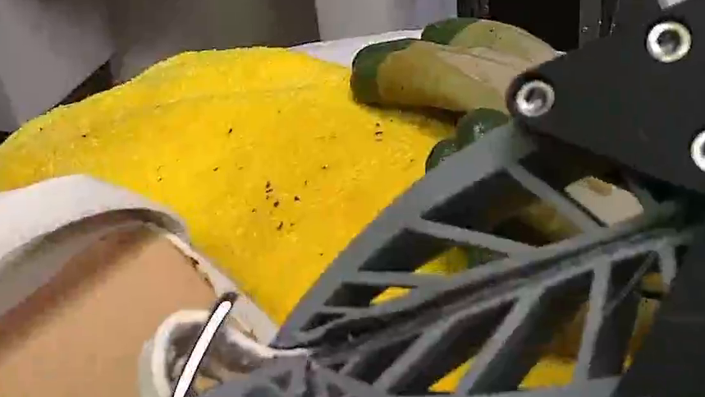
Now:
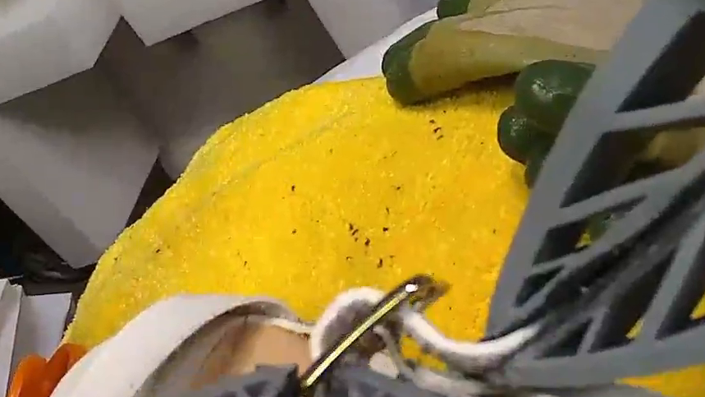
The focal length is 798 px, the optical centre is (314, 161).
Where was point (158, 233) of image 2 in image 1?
[91, 120]
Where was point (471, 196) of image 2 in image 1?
[383, 202]
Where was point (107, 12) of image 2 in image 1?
out of view
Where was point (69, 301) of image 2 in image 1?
out of view
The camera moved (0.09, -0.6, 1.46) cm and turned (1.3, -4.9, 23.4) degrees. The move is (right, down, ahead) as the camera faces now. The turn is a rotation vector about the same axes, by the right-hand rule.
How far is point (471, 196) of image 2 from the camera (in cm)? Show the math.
In image 1: (383, 202)
Lens distortion: small
With the camera's turn undone = (383, 202) rotated by (-1.3, 4.9, -23.4) degrees = (465, 175)
Disparity in y = 175 - 196 = -21 px
Pixels from centre = 175 - 161 = 14 px
Depth = (focal length * move down - pixels from centre * move ahead) / disparity = (798 * (-0.6) - 14 * 1.46) / (-21) = (-478.8 - 20.44) / (-21) = -499.24 / (-21) = 23.8 cm
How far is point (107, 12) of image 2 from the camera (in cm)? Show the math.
In image 1: out of view, so can't triangulate
Depth by eye ≈ 96.1 cm
